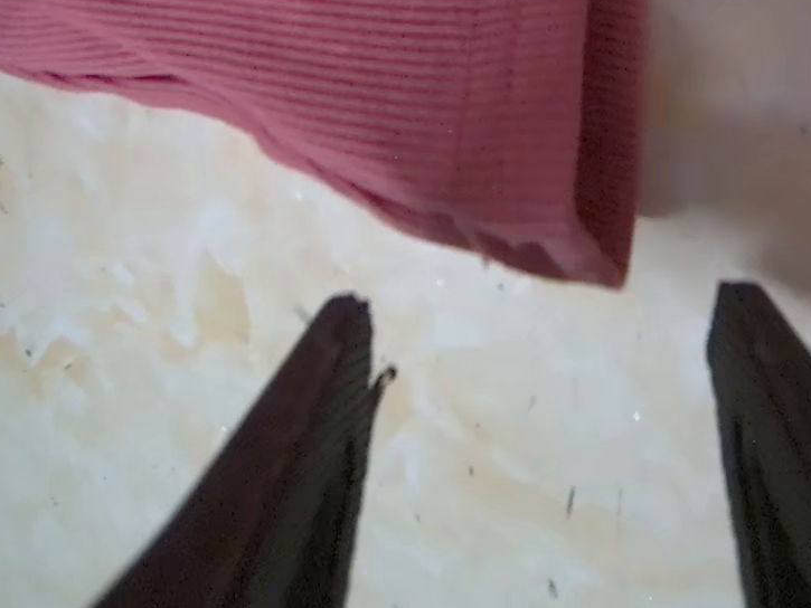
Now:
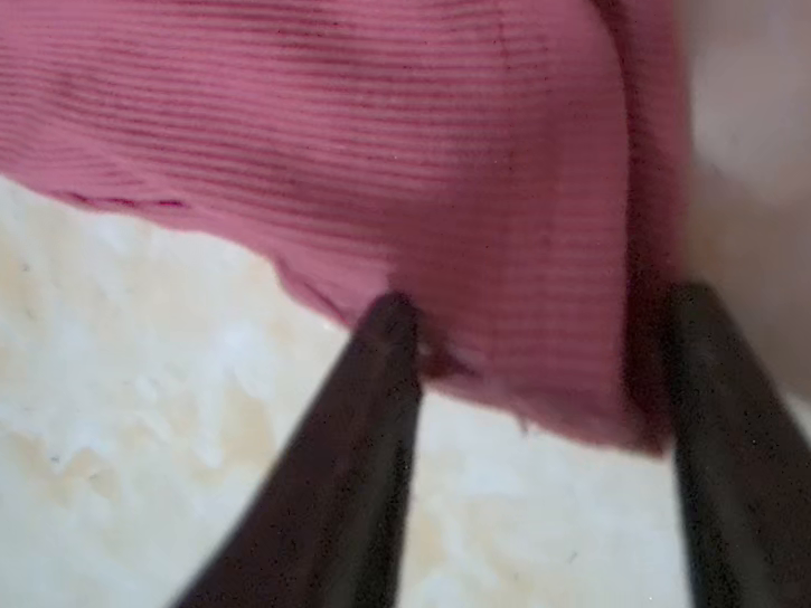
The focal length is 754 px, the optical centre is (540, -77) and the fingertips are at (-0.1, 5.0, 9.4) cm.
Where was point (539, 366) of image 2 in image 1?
[500, 209]
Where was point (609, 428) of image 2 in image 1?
[567, 266]
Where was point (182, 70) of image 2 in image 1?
out of view
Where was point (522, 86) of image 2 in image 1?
out of view
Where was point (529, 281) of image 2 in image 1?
[492, 128]
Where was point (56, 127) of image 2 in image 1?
[37, 3]
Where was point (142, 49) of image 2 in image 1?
out of view
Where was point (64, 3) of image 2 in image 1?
out of view
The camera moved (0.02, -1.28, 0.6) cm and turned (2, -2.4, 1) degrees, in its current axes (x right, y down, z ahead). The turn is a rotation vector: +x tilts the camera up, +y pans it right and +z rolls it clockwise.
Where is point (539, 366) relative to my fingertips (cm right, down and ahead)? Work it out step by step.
Match in image 1: (500, 209)
Lens distortion: small
Without the rotation = (500, 209) rotated by (-2, 2.4, -1) degrees = (537, 240)
Parallax in y = 240 - 366 = -126 px
Pixels from centre = 240 - (-77) = 317 px
Depth = (focal length * move down - pixels from centre * move ahead) / parallax = (754 * (-1.28) - 317 * 0.6) / (-126) = (-965.12 - 190.2) / (-126) = -1155.32 / (-126) = 9.2 cm
Right of the camera: about 0.0 cm
Down from the camera: about 5.1 cm
Offset = (right, down, depth) - fingertips = (0.0, 5.1, 9.2) - (-0.1, 5.0, 9.4) = (0.1, 0.1, -0.2) cm
Between the fingers? yes
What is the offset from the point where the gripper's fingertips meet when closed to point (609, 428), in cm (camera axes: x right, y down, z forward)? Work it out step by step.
Match in image 1: (567, 266)
Lens distortion: small
Without the rotation = (567, 266) rotated by (-2, 2.4, -1) degrees = (606, 298)
Parallax in y = 298 - 428 = -130 px
Pixels from centre = 298 - (-77) = 375 px
Depth = (focal length * move down - pixels from centre * move ahead) / parallax = (754 * (-1.28) - 375 * 0.6) / (-130) = (-965.12 - 225) / (-130) = -1190.12 / (-130) = 9.2 cm
Right of the camera: about 0.8 cm
Down from the camera: about 5.8 cm
Offset = (right, down, depth) - fingertips = (0.8, 5.8, 9.2) - (-0.1, 5.0, 9.4) = (0.9, 0.8, -0.2) cm
Between the fingers? yes
